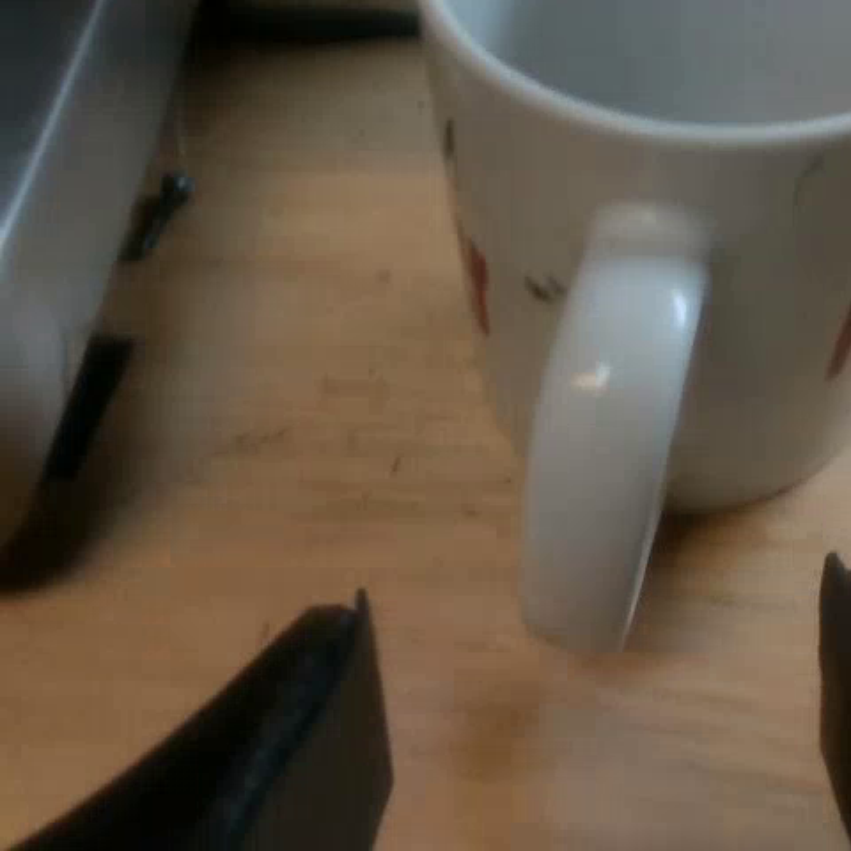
> In the image, is the loop handle up or down from the espresso machine near <54, 266>?
down
> On the image's horizontal axis, does the espresso machine near <54, 266> fall left or right of the loop handle?
left
> to bring the espresso machine near <54, 266> to the loop handle, closer to camera or farther from camera?
closer
